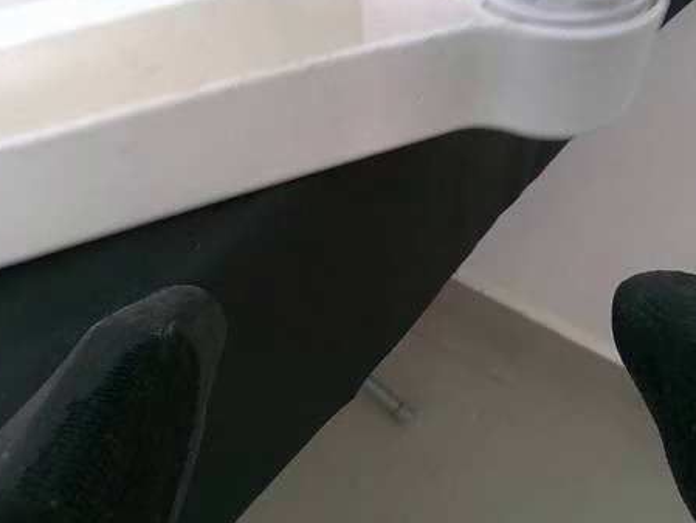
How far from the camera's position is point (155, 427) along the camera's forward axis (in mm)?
77

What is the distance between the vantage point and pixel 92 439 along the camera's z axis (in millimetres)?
66

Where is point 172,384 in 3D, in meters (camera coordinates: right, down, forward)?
(-0.022, 0.015, 0.082)

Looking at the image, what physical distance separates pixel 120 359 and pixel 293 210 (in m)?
0.14

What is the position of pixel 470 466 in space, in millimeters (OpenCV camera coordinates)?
(165, 275, 859)

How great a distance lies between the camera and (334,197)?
0.730 feet

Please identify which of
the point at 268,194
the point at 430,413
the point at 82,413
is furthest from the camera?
the point at 430,413

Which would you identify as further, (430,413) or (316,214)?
(430,413)

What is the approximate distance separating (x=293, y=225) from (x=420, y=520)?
721 mm

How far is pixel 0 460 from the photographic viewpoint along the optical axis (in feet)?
0.21

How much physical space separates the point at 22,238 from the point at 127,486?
145mm

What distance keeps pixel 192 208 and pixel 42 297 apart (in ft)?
0.17

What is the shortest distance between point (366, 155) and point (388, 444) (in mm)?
734

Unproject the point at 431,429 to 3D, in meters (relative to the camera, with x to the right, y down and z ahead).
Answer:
(0.117, 0.233, 0.889)

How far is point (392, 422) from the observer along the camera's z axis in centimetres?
89.8

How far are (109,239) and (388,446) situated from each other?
28.94 inches

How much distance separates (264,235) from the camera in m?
0.21

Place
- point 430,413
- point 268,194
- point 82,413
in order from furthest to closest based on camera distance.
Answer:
point 430,413 > point 268,194 > point 82,413

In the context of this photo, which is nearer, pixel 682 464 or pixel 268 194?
pixel 682 464

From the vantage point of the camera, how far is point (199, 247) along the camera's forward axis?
0.670 ft

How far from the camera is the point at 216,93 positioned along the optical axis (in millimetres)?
186

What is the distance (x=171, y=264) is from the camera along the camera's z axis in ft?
0.66

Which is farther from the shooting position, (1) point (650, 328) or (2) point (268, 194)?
(2) point (268, 194)
